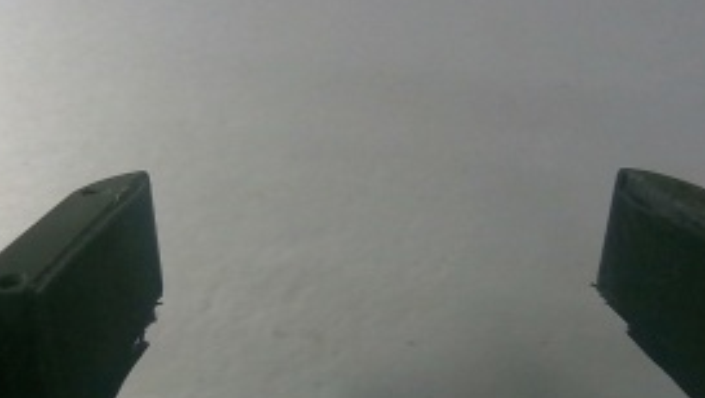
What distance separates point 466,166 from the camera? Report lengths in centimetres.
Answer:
14.5 centimetres
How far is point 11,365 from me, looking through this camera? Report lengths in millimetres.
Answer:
63 millimetres
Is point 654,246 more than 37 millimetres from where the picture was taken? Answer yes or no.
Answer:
yes
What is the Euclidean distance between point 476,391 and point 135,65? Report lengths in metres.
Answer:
0.123 metres
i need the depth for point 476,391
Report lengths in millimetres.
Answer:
118 millimetres
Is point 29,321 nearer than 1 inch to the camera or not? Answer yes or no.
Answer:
no
